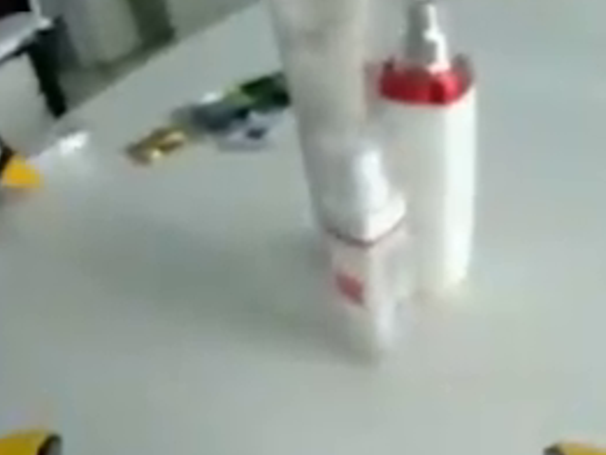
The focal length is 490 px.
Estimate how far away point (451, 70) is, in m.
0.192
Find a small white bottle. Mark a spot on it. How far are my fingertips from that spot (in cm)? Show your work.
Where the fingertips would meet: pixel (328, 422), depth ≈ 12.8 cm
Small white bottle: pixel (363, 203), depth ≈ 18.4 cm
Forward = object depth - fingertip depth = 18.4 - 12.8 = 5.6 cm
Right of the fingertips ≈ 1.7 cm
Down from the fingertips ≈ -6.2 cm
Distance = √(forward² + right² + down²) = √(5.6² + 1.7² + (-6.2)²) = 8.5 cm
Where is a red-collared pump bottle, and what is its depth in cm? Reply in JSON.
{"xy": [430, 128], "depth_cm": 19.8}
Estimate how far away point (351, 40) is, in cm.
20.7
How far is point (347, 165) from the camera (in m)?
0.182
